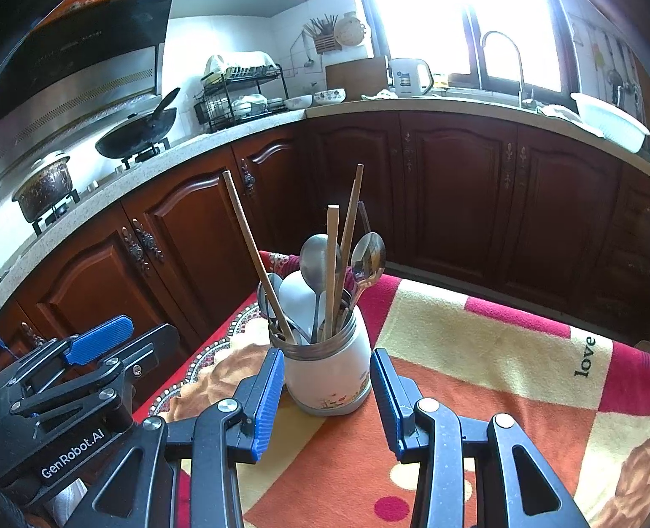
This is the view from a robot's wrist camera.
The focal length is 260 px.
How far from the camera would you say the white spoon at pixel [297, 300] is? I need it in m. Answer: 0.241 metres or so.
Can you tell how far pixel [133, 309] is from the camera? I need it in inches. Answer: About 23.1 inches from the camera.
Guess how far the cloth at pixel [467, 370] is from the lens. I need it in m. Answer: Somewhere near 0.261 metres.
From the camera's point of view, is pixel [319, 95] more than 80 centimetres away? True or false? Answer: true
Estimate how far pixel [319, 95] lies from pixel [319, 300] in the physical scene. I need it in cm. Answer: The distance is about 122.2 centimetres.
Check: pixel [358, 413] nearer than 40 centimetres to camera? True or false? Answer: true
